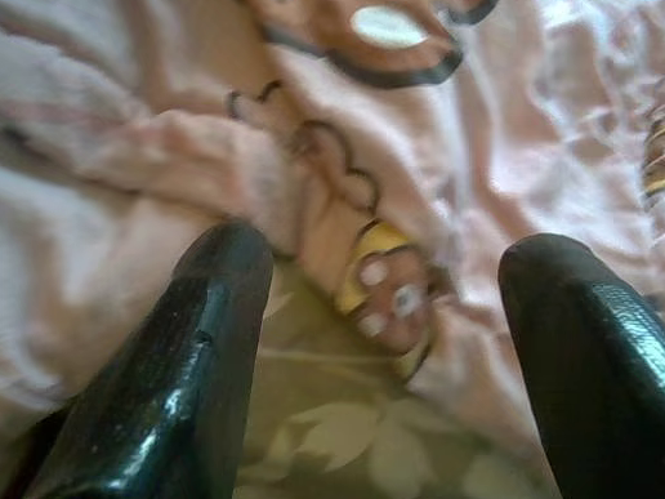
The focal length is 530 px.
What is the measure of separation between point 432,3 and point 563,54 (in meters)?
0.10

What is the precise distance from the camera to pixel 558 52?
341 mm

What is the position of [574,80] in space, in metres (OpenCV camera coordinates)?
(0.162, -0.113, 0.339)

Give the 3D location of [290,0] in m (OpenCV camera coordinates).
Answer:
(-0.024, -0.140, 0.288)

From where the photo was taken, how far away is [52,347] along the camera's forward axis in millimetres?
239

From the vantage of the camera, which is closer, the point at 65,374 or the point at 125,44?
the point at 65,374

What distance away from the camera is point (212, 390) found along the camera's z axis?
63 millimetres

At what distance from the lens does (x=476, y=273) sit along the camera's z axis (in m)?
0.27

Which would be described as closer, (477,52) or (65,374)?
(65,374)

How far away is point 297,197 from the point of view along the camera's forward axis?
10.89 inches

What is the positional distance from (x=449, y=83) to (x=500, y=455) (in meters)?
0.20

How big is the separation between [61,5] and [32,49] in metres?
0.03

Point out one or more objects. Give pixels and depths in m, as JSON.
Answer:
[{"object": "pink teddy-bear blanket", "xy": [476, 114], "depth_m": 0.300}]

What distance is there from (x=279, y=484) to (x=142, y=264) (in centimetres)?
14.0

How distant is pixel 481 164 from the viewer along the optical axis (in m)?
0.29

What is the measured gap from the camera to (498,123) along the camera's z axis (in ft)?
1.00

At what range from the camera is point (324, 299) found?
27.5cm
